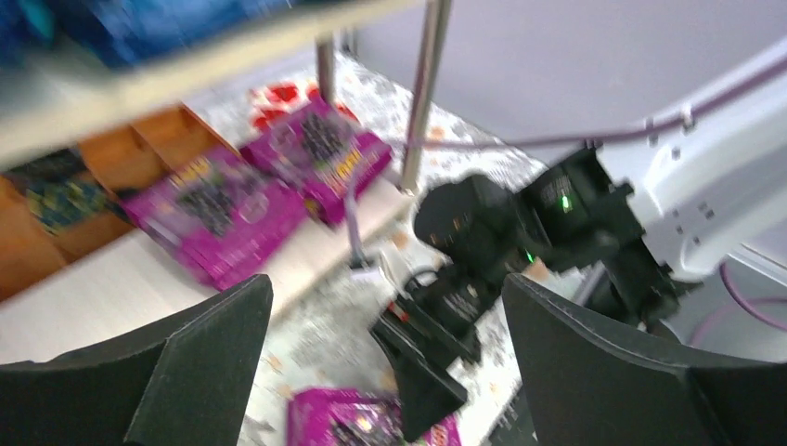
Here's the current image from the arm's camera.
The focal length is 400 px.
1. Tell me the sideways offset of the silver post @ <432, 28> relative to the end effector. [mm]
right: 38
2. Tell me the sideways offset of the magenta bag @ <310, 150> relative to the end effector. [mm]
left: 106
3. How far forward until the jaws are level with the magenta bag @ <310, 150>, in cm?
31.6
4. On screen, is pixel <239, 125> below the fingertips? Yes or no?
no
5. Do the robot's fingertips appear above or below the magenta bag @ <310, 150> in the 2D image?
below
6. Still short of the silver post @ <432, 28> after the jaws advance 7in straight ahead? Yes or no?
yes
